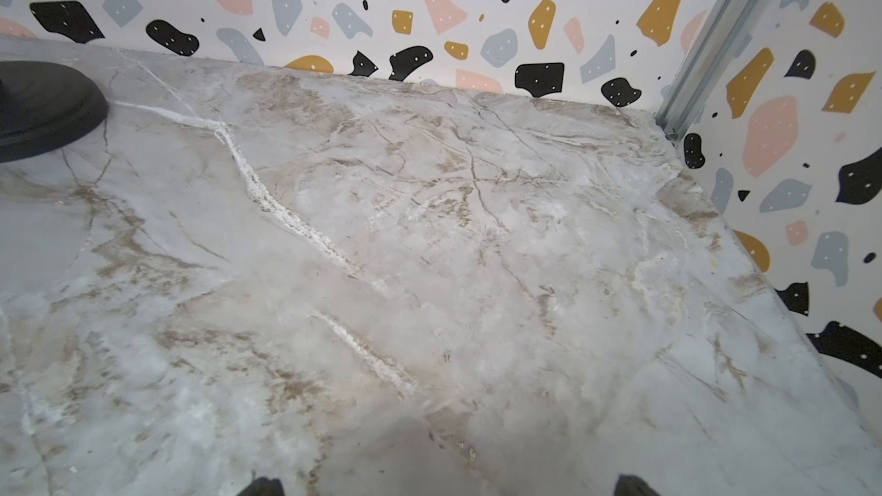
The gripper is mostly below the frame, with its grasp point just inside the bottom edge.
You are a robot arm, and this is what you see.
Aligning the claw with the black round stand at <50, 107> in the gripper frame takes 28.2 cm to the left and 9.0 cm up.
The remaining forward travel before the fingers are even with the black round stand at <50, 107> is 20.7 cm.
